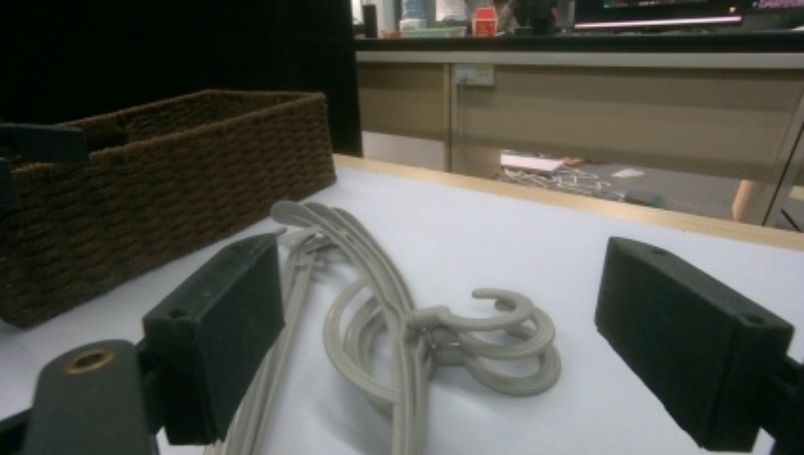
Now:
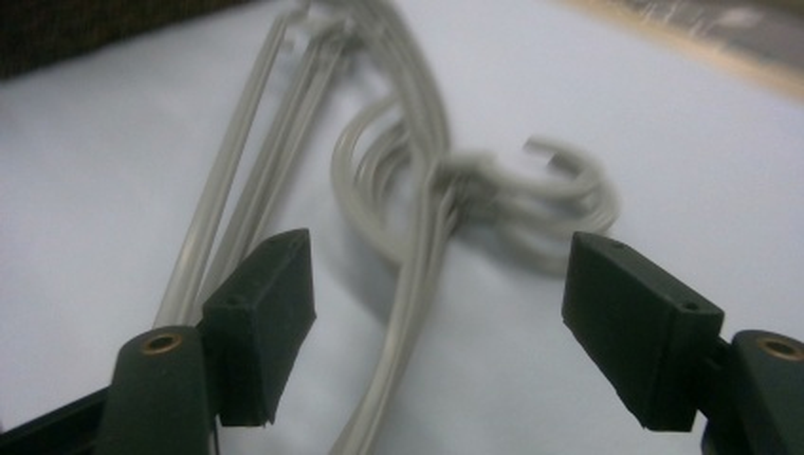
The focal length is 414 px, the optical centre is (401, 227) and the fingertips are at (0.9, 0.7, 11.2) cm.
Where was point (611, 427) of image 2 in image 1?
out of view
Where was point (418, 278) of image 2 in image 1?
[409, 413]
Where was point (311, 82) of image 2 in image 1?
[296, 280]
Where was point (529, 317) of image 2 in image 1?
[513, 435]
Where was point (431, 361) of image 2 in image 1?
out of view
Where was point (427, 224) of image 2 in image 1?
[408, 368]
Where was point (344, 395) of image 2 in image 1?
out of view
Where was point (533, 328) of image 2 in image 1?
[520, 445]
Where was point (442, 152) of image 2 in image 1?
[409, 312]
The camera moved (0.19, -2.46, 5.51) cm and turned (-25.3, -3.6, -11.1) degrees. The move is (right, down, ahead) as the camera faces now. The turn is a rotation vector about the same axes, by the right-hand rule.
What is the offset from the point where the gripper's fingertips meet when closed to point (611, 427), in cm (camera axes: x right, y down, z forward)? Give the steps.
In image 1: out of view, so can't triangulate
Depth by eye: about 16.9 cm
Right of the camera: about 8.7 cm
Down from the camera: about 8.3 cm
Offset = (right, down, depth) - fingertips = (8.7, 8.3, 16.9) - (0.9, 0.7, 11.2) = (7.8, 7.6, 5.7) cm
Would closing now pinch that exact spot? no
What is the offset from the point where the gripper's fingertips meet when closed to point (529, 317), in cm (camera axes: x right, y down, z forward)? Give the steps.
In image 1: (513, 435)
Lens distortion: small
Without the rotation = (513, 435) rotated by (25.3, 3.6, 11.1) degrees = (505, 257)
Disparity in y = 257 - 317 = -60 px
Pixels from centre = 257 - 227 = 30 px
Depth = (focal length * move down - pixels from centre * move ahead) / disparity = (414 * (-2.46) - 30 * 5.51) / (-60) = (-1018.44 - 165.3) / (-60) = -1183.74 / (-60) = 19.7 cm
Right of the camera = (x - centre x) * depth / focal length = (529 - 401) * 19.7 / 414 = 6.1 cm
Down from the camera = (y - centre y) * depth / focal length = (317 - 227) * 19.7 / 414 = 4.3 cm
Offset = (right, down, depth) - fingertips = (6.1, 4.3, 19.7) - (0.9, 0.7, 11.2) = (5.2, 3.6, 8.5) cm
Would closing now pinch that exact spot? no
